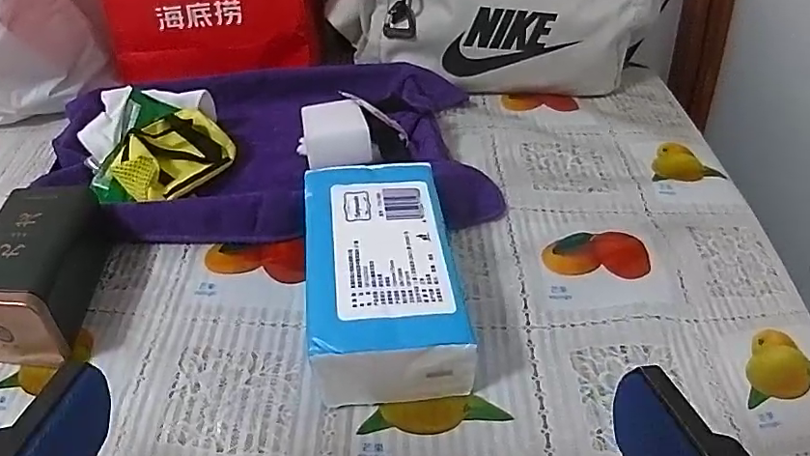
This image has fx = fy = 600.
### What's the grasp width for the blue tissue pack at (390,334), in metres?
0.085m

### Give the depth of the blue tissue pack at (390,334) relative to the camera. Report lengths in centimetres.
30.2cm

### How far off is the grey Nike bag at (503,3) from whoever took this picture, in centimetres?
55.0cm

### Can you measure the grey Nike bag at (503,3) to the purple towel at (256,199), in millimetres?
314mm

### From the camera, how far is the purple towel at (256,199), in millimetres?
425mm

